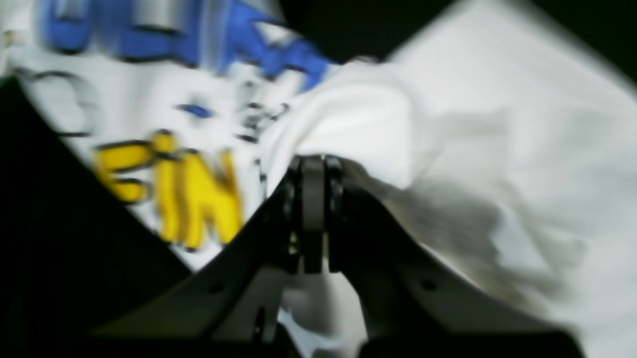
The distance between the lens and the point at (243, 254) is 6.9 centimetres.
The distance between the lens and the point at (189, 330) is 4.8 centimetres.
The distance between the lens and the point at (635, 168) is 14.8 centimetres.
